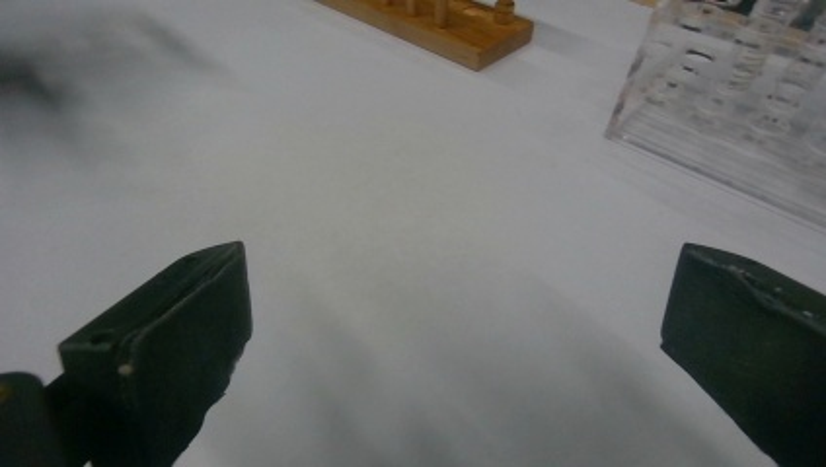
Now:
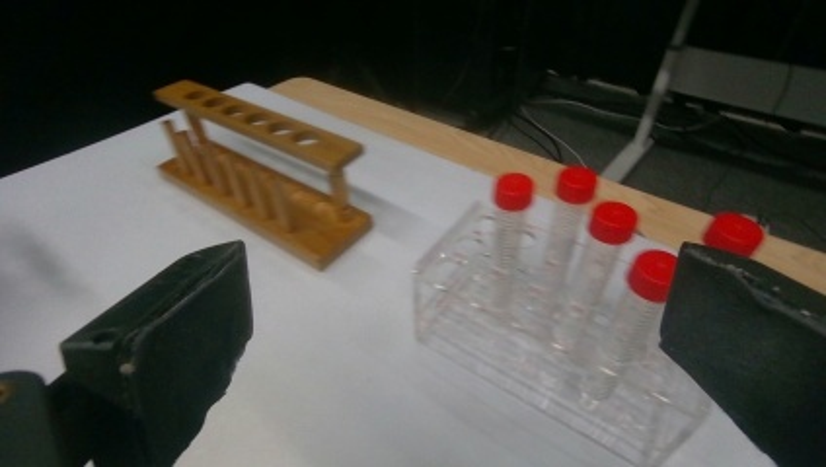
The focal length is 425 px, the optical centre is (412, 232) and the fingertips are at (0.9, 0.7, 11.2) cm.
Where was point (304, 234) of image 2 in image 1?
[459, 30]
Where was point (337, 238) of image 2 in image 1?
[499, 37]
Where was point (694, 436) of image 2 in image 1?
out of view
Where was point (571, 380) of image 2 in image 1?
[809, 187]
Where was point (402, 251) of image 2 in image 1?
[574, 64]
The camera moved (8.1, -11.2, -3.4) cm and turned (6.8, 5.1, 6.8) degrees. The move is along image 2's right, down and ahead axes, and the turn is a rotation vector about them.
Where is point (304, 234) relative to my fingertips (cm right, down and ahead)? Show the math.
Same point in image 1: (459, 30)
Lens distortion: small
With the camera's turn undone = (459, 30) rotated by (-6.8, -5.1, -6.8) degrees = (400, 88)
Parallax in y = 88 − 234 = -146 px
Pixels from centre = 88 − 232 = -144 px
Depth = (focal length × move down − pixels from centre × move ahead) ÷ parallax = (425 × (-11.2) − (-144) × (-3.4)) ÷ (-146) = (-4760 − 489.6) ÷ (-146) = -5249.6 ÷ (-146) = 36.0 cm
Right of the camera = (x − centre x) × depth ÷ focal length = (304 − 412) × 36.0 ÷ 425 = -9.1 cm
Down from the camera = (y − centre y) × depth ÷ focal length = (234 − 232) × 36.0 ÷ 425 = 0.2 cm
Offset = (right, down, depth) − fingertips = (-9.1, 0.2, 36.0) − (0.9, 0.7, 11.2) = (-10.0, -0.5, 24.8) cm
Between the fingers? no
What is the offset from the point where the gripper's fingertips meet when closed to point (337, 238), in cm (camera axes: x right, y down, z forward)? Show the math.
Same point in image 1: (499, 37)
Lens distortion: small
With the camera's turn undone = (499, 37) rotated by (-6.8, -5.1, -6.8) degrees = (438, 91)
Parallax in y = 91 − 238 = -147 px
Pixels from centre = 91 − 232 = -141 px
Depth = (focal length × move down − pixels from centre × move ahead) ÷ parallax = (425 × (-11.2) − (-141) × (-3.4)) ÷ (-147) = (-4760 − 479.4) ÷ (-147) = -5239.4 ÷ (-147) = 35.6 cm
Right of the camera = (x − centre x) × depth ÷ focal length = (337 − 412) × 35.6 ÷ 425 = -6.3 cm
Down from the camera = (y − centre y) × depth ÷ focal length = (238 − 232) × 35.6 ÷ 425 = 0.5 cm
Offset = (right, down, depth) − fingertips = (-6.3, 0.5, 35.6) − (0.9, 0.7, 11.2) = (-7.2, -0.2, 24.4) cm
Between the fingers? no
